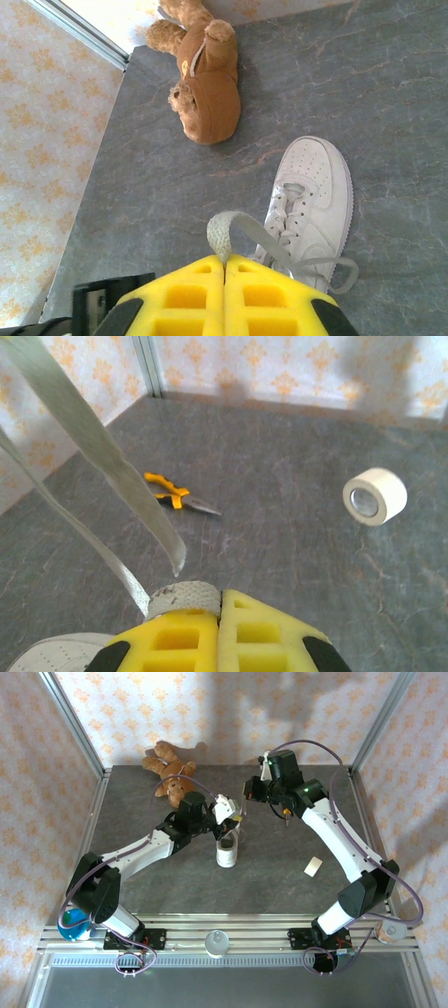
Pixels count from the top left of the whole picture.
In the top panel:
Along the camera's viewing axis, the sneaker located at (315, 195) is 31.8 centimetres out.
The picture puts the point at (296, 300) at a depth of 6.4 centimetres.
The scene depth at the point at (315, 258) is 29.4 centimetres.
The 3D distance between the sneaker located at (315, 195) and the point at (286, 21) comes to 34.5 centimetres.
The point at (122, 271) has a depth from the camera of 52.3 centimetres.
The camera sees the point at (286, 21) at a depth of 49.5 centimetres.
